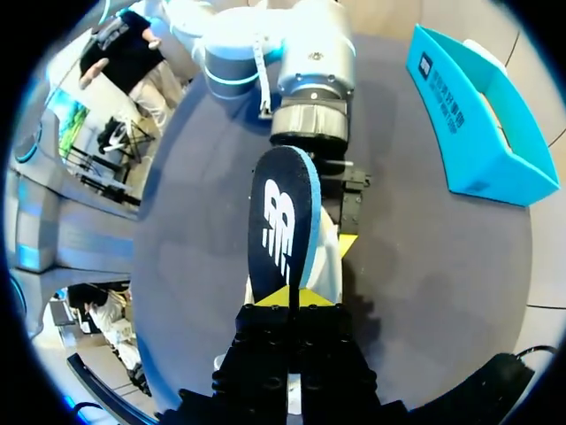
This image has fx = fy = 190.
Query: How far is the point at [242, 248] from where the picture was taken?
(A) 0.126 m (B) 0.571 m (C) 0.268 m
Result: C
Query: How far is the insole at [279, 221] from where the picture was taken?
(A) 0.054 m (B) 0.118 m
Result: B
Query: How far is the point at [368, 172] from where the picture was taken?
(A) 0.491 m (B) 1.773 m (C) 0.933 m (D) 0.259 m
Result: D
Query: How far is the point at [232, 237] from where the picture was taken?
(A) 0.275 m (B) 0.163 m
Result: A
